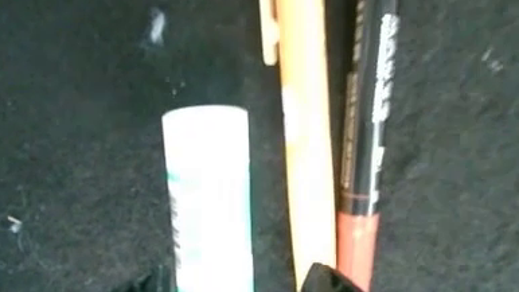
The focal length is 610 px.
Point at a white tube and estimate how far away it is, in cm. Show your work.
Location: (209, 268)
Edge pixels: (175, 268), (251, 265)
Size in pixels = √((251 - 175)² + (268 - 265)²) = 76 px
Physical size ≈ 1.9 cm
Depth = focal length × physical size / size in pixels = 610 × 1.9 / 76 = 15.2 cm
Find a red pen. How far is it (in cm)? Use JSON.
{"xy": [377, 80], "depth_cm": 15.7}
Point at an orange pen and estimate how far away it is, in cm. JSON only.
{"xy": [299, 80], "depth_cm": 15.4}
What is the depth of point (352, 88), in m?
0.160
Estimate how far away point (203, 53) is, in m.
0.160
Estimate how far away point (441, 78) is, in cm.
16.6
